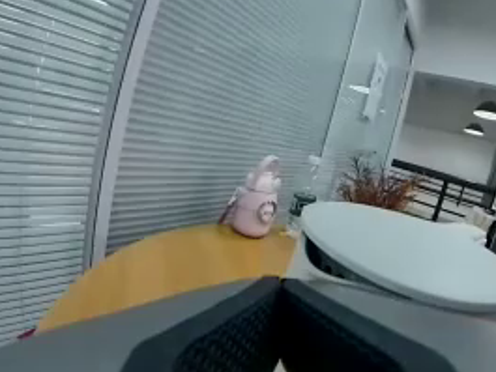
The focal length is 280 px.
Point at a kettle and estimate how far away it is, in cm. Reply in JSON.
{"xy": [251, 210], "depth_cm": 66.1}
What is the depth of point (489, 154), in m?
4.076
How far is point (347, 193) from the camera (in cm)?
70.8
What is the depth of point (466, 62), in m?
2.785
